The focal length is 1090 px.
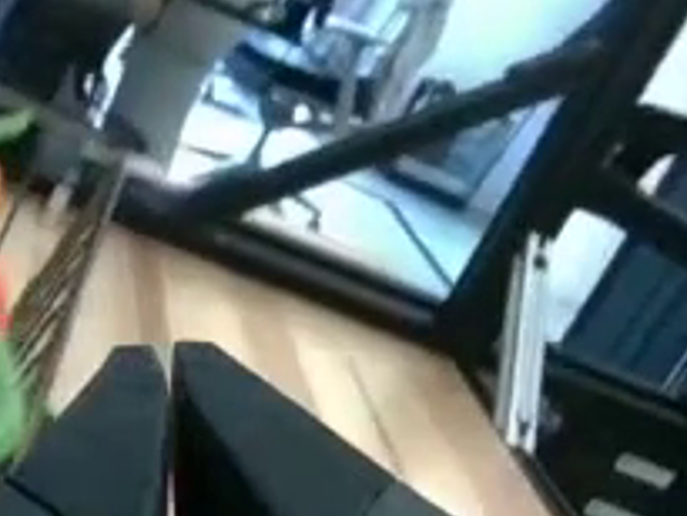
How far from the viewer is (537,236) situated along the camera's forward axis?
2.597 feet

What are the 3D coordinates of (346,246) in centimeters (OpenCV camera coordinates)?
(-0.1, -1.0, 89.6)

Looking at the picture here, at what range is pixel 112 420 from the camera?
0.280 ft

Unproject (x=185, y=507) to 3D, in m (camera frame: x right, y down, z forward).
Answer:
(-0.013, 0.021, 0.092)

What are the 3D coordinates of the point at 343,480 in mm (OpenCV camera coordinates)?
(0, 15, 78)

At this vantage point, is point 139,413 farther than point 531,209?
No

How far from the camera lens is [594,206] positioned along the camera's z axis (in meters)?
0.805

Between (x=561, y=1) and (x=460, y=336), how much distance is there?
3.691 metres

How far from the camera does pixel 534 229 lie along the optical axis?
0.791 meters

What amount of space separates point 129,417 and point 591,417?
2.496 feet

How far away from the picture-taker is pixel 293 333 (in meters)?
0.714

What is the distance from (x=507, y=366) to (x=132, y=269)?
0.252 metres

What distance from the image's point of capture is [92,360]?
539 mm

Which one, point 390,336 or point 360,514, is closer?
point 360,514

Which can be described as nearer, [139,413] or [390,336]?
[139,413]

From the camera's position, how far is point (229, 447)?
8.3 cm

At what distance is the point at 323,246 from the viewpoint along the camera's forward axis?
86.1 cm

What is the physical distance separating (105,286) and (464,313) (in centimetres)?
29.1

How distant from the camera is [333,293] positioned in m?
0.805

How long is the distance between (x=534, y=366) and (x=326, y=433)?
0.677 m
